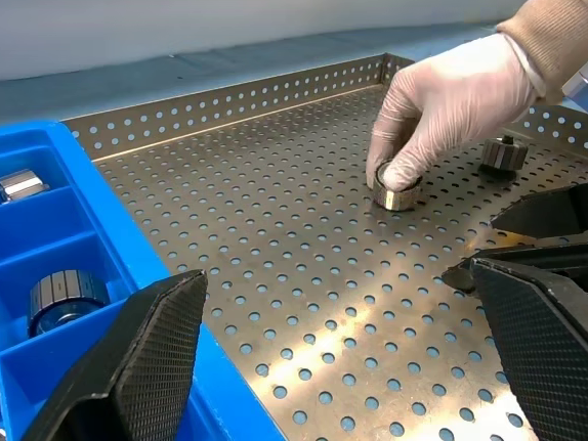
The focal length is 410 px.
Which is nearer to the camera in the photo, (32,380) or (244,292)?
(32,380)

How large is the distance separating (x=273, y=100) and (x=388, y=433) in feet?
1.140

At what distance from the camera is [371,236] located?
275 millimetres

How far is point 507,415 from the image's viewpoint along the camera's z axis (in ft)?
0.583

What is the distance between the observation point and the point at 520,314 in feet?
0.270

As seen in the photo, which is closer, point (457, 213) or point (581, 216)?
point (581, 216)

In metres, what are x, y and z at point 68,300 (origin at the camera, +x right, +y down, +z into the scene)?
(-0.098, 0.035, 0.176)

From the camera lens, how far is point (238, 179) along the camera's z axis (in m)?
0.330

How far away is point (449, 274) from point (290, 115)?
262 millimetres

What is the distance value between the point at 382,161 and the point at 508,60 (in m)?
0.109

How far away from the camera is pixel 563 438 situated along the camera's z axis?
6.9 centimetres

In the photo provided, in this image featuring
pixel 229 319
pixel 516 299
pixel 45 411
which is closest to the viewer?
pixel 45 411

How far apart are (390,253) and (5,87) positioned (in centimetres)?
49.2

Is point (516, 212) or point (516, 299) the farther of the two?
point (516, 212)

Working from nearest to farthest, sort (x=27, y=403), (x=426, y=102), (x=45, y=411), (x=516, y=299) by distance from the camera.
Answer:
(x=45, y=411), (x=516, y=299), (x=27, y=403), (x=426, y=102)

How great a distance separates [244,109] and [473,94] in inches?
9.29

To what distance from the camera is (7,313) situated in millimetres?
194

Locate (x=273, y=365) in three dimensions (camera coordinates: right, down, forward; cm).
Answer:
(-1.0, 7.1, 19.7)

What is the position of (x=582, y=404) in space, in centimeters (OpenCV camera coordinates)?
(4.6, 3.0, 6.4)

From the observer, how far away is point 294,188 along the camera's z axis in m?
0.322

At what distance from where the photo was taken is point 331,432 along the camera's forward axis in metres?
0.172

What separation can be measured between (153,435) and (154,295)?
0.085 ft

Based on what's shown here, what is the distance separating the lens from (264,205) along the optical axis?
30.3 centimetres
